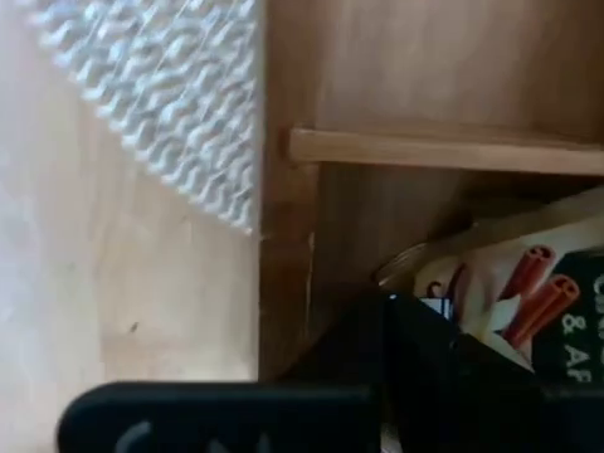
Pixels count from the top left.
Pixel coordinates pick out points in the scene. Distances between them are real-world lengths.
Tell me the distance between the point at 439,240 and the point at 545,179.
Somewhere around 1.4 inches.
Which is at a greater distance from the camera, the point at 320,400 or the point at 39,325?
The farther one is the point at 39,325.
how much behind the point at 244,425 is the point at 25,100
It's 2.5 inches farther away.
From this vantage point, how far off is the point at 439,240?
4.3 inches or so.
